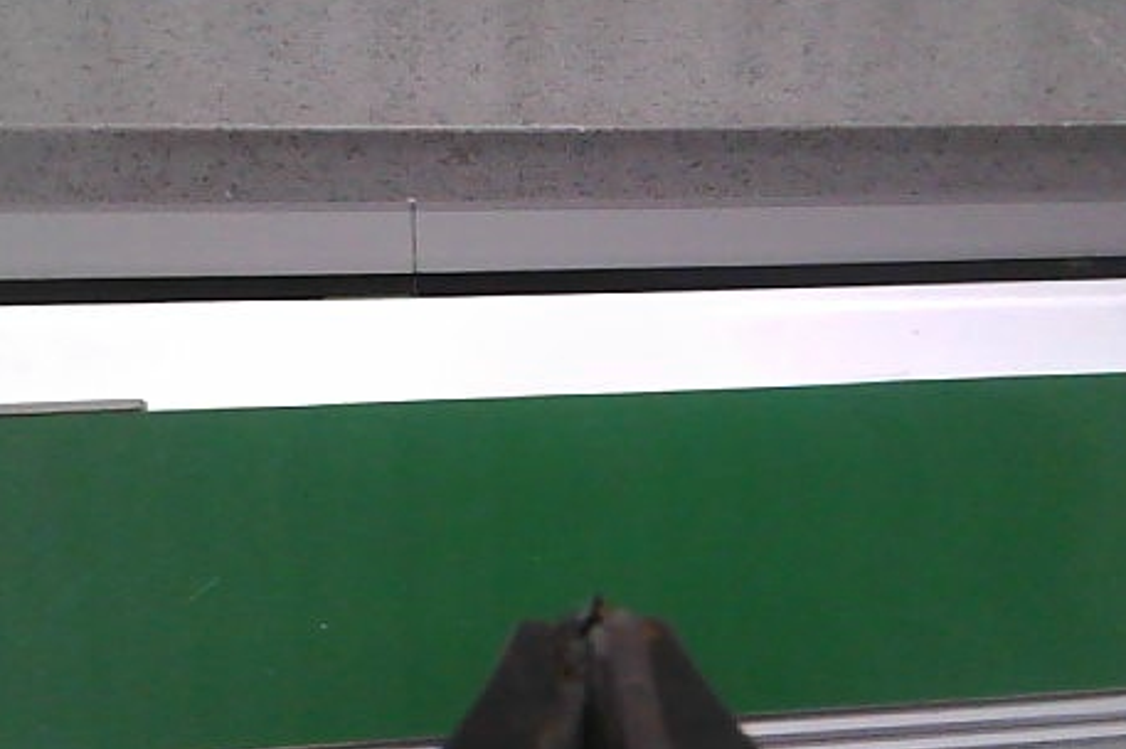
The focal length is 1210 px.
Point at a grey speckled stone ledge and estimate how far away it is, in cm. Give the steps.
Pixel: (969, 163)
Endpoints: (583, 131), (584, 203)
Span in pixels = sqrt((584 - 583)**2 + (203 - 131)**2) = 72 px
Physical span ~ 3.5 cm
Depth = focal length * physical span / span in pixels = 1210 * 3.5 / 72 = 58.8 cm
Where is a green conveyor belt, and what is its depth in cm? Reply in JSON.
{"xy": [87, 590], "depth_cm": 37.2}
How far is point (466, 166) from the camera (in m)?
0.569
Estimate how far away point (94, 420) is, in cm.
43.1
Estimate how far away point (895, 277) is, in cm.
65.2
